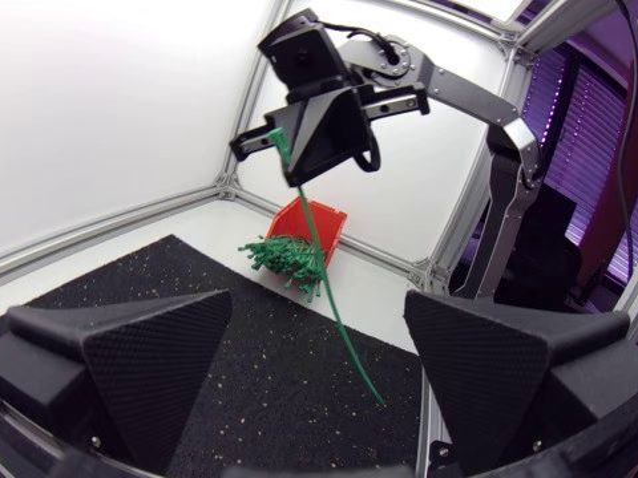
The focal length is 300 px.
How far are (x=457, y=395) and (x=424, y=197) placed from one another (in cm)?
81.4

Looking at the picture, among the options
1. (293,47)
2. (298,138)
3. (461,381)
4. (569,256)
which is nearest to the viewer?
(461,381)

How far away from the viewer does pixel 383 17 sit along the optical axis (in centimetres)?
68.2

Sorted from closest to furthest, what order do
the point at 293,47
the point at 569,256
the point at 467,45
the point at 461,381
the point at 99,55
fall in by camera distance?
the point at 461,381
the point at 293,47
the point at 99,55
the point at 467,45
the point at 569,256

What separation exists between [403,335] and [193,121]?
727 millimetres

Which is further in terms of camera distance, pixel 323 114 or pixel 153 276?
pixel 153 276

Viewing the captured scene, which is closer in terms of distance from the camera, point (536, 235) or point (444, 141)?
point (444, 141)

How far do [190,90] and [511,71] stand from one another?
2.789ft

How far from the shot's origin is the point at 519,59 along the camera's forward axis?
0.575 meters

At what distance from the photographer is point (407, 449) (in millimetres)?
335

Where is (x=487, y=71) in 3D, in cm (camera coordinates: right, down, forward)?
(47.6, -46.2, 65.4)

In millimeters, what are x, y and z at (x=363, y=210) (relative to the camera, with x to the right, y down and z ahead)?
(133, -84, 888)

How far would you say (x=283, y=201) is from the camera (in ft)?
3.114

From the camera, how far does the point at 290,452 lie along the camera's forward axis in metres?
0.295

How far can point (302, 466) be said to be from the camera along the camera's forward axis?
0.920 feet

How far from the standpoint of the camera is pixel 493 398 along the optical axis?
0.056 m

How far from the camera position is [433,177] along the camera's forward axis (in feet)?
2.619

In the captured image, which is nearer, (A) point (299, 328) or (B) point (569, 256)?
(A) point (299, 328)

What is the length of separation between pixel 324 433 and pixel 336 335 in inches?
8.36

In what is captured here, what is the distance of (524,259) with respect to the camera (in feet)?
3.904

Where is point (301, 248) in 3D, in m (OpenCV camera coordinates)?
(-0.037, 0.021, 0.626)

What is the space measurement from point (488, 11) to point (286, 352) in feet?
2.960

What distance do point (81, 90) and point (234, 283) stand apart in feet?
1.518
